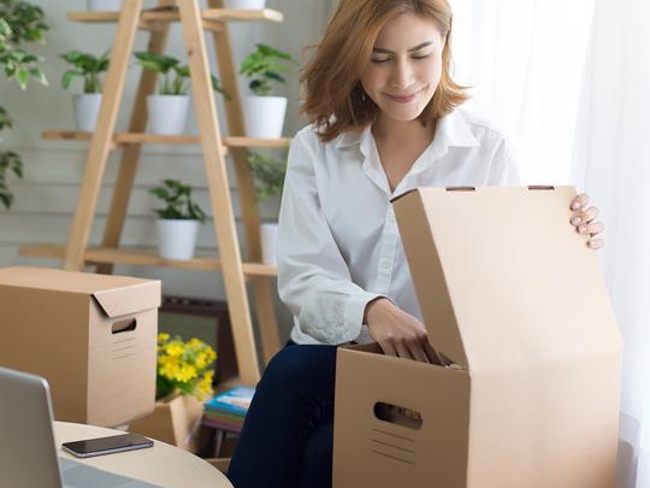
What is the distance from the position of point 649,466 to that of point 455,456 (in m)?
0.30

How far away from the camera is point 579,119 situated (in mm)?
1644

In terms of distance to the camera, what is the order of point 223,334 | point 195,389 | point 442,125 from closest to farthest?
1. point 442,125
2. point 195,389
3. point 223,334

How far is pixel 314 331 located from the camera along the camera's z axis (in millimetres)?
1773

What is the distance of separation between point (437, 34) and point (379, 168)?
261 mm

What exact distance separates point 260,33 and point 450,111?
1.62 meters

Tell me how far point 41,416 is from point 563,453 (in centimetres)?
73

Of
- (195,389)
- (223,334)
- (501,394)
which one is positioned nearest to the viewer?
(501,394)

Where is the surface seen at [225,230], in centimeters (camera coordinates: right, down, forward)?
(-28, -4, 287)

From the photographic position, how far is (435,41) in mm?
1783

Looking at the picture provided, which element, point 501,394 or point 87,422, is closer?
point 501,394

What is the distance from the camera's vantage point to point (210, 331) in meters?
3.10

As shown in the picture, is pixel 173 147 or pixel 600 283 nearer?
pixel 600 283

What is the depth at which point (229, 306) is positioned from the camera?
294cm

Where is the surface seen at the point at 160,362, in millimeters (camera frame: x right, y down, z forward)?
(-422, 302, 2622)

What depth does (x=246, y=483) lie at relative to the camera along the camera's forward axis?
1613 millimetres

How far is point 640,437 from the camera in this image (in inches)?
57.4

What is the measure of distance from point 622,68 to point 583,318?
1.24 feet

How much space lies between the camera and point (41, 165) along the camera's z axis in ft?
11.1

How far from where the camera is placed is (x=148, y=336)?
7.02 ft

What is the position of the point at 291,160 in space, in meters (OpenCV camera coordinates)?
(-0.06, -0.16, 1.94)

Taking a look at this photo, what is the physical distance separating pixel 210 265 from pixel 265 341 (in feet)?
1.18

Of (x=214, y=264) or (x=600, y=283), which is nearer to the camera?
(x=600, y=283)
